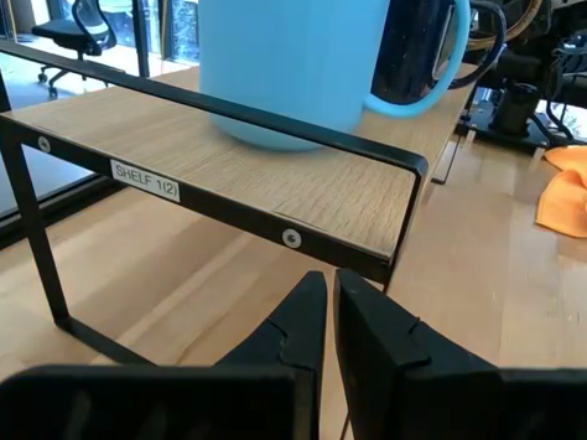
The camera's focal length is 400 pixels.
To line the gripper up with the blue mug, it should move 13 millimeters to the left and 67 millimeters up.
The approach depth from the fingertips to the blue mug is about 78 millimeters.
